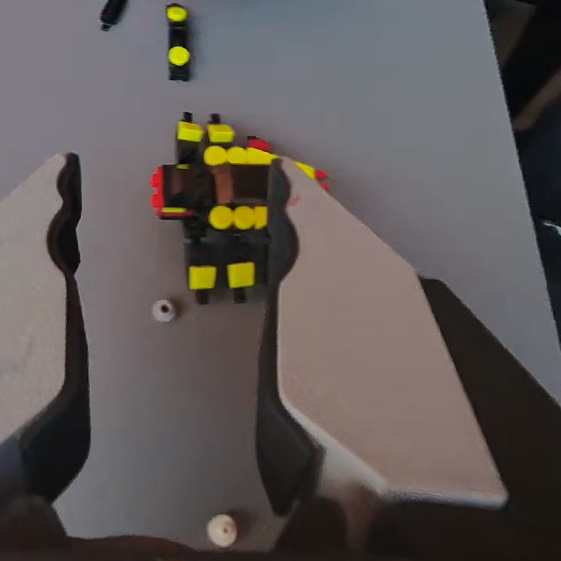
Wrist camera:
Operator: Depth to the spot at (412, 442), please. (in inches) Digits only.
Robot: 3
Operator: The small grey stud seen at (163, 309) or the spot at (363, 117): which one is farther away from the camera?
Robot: spot at (363, 117)
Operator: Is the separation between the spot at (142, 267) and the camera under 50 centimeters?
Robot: yes
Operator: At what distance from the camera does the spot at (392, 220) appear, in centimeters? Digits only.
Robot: 24
